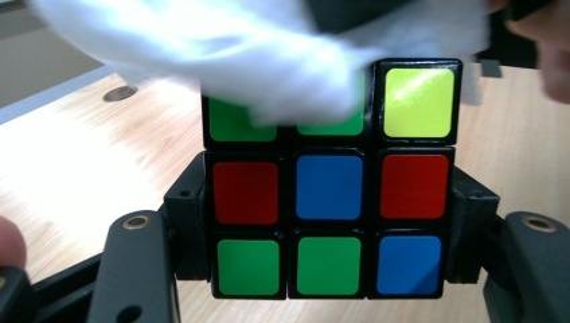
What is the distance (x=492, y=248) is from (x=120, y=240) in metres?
0.082

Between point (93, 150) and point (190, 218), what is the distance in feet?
1.005

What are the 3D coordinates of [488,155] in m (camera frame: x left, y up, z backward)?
(-0.173, 0.005, -0.245)

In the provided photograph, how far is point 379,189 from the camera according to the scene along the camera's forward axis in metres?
0.069

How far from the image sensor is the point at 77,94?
0.429m

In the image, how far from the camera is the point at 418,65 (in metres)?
0.065

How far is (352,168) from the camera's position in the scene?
0.228 ft

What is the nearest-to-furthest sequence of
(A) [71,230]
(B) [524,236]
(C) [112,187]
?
(B) [524,236], (A) [71,230], (C) [112,187]

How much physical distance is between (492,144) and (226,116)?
0.270 m

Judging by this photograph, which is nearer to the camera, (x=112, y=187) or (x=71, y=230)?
(x=71, y=230)

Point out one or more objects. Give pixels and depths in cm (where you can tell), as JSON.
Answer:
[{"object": "wipe", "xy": [269, 54]}, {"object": "puzzle cube", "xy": [330, 202], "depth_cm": 7.1}]

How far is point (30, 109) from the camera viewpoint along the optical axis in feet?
4.181

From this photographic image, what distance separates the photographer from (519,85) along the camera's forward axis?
1.063ft

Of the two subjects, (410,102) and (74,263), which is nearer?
(410,102)

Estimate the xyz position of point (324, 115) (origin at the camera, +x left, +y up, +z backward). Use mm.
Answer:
(-9, 11, -68)

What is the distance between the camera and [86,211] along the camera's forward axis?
24.3cm

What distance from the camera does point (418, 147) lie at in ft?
0.224

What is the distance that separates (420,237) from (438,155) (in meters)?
0.020
